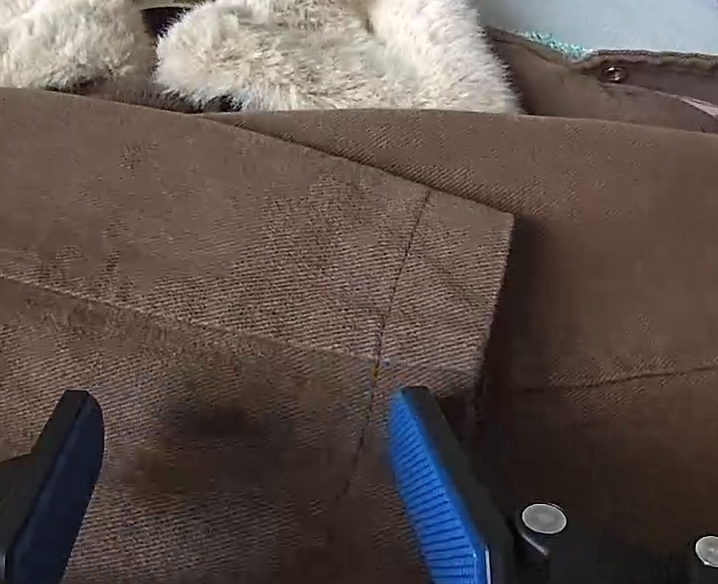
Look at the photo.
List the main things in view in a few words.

Brown garment, cream fur, gripper jaws

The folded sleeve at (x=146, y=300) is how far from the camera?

approximately 135 mm

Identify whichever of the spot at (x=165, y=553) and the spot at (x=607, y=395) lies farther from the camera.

the spot at (x=607, y=395)

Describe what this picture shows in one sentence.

Two gripper jaws with blue pads are positioned over a brown twill garment with cream fur along the top of the view.

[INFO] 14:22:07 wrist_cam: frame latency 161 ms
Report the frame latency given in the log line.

161 ms

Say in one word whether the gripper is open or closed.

Open

